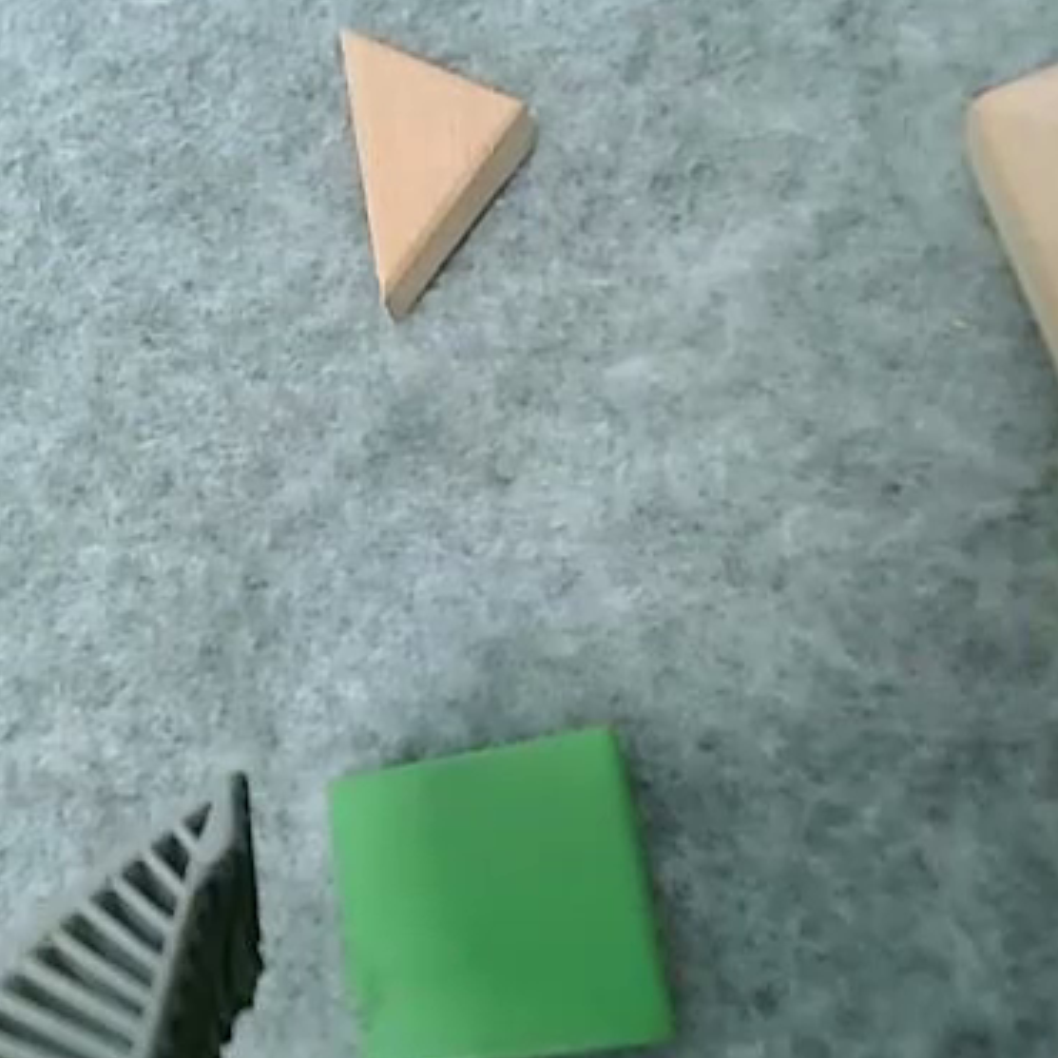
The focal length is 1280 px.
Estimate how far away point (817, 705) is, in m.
0.15
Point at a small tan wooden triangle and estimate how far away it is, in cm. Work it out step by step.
Location: (429, 152)
Edges: (359, 176), (528, 150)
Size in the image = √((528 − 359)² + (176 − 150)²) = 171 px
True size ≈ 2.4 cm
Distance = focal length × true size ÷ size in the image = 1280 × 2.4 ÷ 171 = 18.0 cm
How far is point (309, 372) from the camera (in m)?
0.18
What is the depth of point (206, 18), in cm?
20.5
